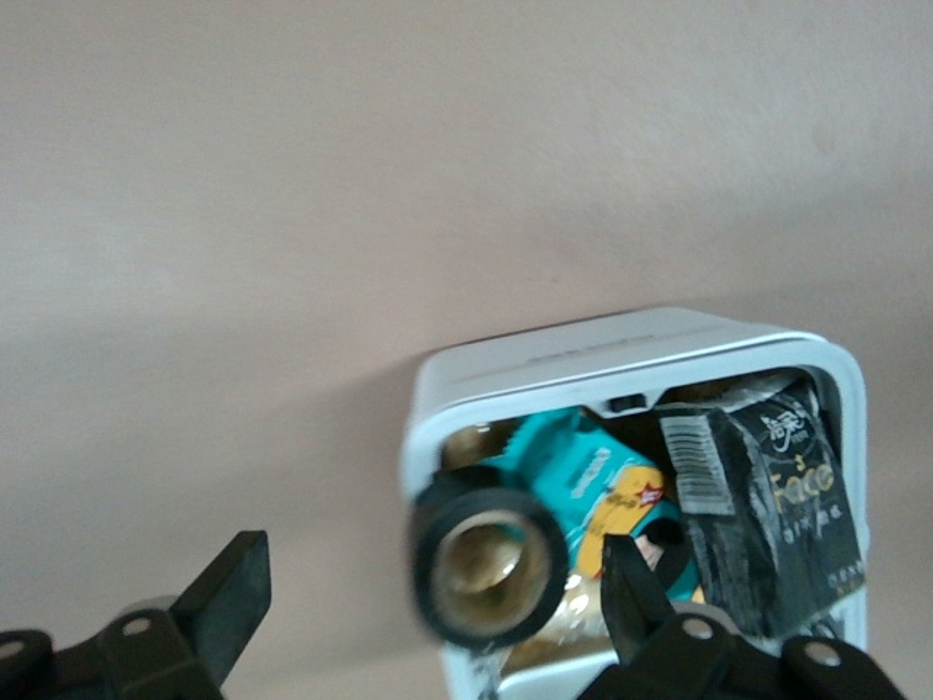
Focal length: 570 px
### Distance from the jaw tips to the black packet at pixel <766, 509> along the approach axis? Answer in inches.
Roughly 0.4 in ahead of the tips.

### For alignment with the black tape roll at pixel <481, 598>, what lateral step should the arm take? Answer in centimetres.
Roughly 1.4 cm right.

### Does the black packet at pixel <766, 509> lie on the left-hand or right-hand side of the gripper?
My answer: right.

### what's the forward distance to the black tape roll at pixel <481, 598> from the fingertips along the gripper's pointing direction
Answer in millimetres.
12 mm.

